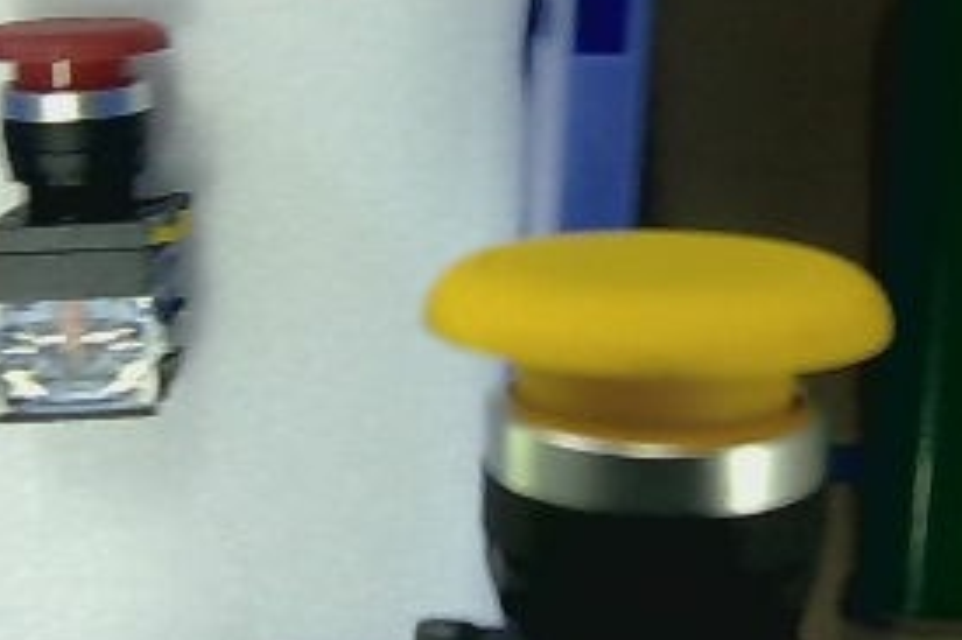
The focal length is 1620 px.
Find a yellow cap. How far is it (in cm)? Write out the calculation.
Location: (634, 333)
Edge pixels: (439, 335), (890, 335)
Size in the image = 890 − 439 = 451 px
True size ≈ 4.3 cm
Distance = focal length × true size ÷ size in the image = 1620 × 4.3 ÷ 451 = 15.4 cm
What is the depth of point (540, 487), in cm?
14.3
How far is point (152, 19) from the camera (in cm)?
33.0
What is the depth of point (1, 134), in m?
0.310
